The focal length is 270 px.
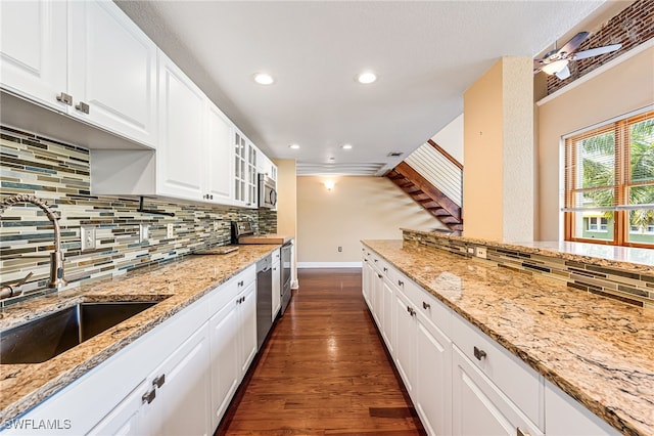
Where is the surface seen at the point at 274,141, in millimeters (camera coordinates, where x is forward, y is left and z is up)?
(3758, 735, 1064)

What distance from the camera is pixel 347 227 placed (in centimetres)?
668

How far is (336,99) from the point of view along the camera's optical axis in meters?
2.49

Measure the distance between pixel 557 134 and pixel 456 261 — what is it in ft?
13.3

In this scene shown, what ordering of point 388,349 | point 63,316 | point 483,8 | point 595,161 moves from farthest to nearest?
1. point 595,161
2. point 388,349
3. point 483,8
4. point 63,316

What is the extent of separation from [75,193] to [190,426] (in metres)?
1.19

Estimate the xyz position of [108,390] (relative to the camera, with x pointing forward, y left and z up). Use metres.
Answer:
(0.72, 0.58, -0.46)

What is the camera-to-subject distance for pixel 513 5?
141 centimetres

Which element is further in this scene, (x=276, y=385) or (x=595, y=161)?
(x=595, y=161)

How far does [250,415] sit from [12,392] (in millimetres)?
1431

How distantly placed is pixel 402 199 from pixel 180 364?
242 inches

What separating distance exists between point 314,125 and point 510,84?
6.27ft

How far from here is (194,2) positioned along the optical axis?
1.38 metres

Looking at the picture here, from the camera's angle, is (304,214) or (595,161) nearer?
(595,161)

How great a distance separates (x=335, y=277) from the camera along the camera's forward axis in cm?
547

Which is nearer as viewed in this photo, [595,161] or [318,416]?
[318,416]

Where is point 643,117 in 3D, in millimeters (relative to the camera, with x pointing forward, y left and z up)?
(3232, -3802, 1210)

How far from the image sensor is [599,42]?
12.4ft

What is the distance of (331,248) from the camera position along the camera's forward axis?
21.9 ft

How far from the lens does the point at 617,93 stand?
343cm

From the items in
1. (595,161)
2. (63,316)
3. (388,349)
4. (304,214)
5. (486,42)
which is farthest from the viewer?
(304,214)

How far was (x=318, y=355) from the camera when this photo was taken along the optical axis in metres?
2.35

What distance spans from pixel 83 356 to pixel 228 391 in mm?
1145
